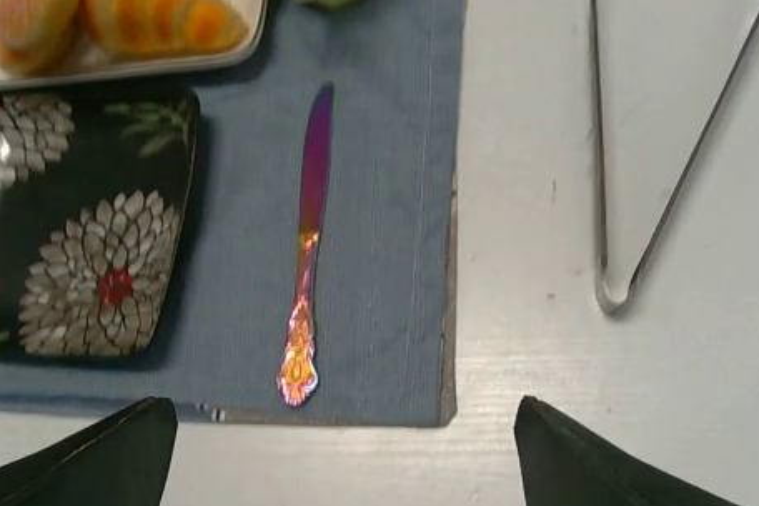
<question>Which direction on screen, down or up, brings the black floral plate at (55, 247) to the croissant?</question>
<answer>up</answer>
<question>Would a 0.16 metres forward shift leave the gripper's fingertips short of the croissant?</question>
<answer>yes</answer>
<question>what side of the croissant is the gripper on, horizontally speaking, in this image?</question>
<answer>right</answer>
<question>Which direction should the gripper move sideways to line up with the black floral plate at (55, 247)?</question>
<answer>left</answer>
